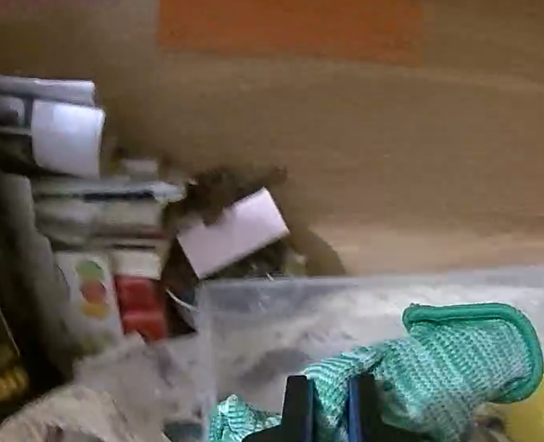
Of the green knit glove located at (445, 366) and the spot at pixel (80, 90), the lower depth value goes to the green knit glove located at (445, 366).
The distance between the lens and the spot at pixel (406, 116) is 40 cm.
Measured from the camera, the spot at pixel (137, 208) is 28 cm away.
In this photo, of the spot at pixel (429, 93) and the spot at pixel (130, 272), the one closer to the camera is the spot at pixel (130, 272).
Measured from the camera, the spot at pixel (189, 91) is 37 cm away.
